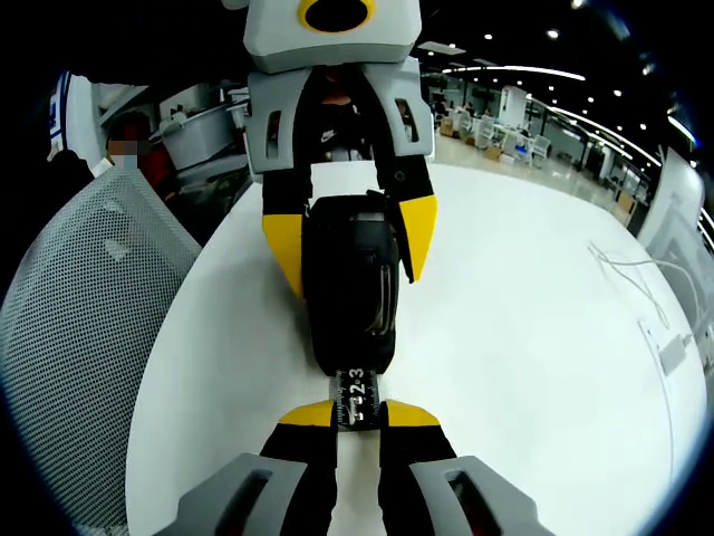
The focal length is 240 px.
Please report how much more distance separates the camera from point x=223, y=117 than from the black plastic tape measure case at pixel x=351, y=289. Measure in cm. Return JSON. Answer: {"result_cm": 72.7}
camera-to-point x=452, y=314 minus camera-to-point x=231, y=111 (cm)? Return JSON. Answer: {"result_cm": -62.9}
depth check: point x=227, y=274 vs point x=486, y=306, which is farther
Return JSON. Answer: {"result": "point x=227, y=274"}
